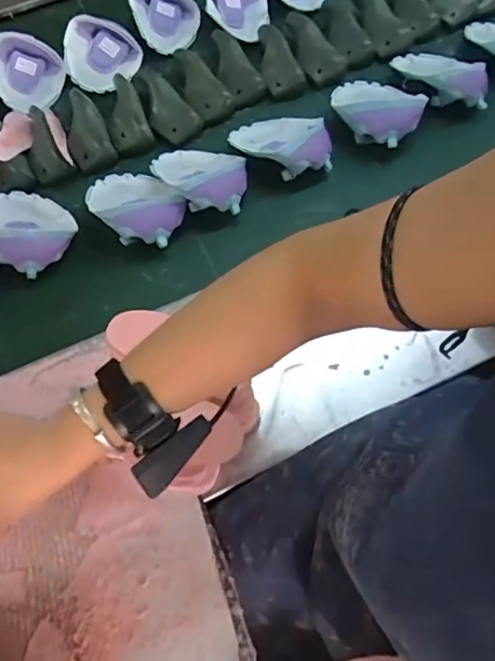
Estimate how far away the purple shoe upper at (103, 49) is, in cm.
98.8
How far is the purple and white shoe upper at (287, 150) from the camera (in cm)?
83.6
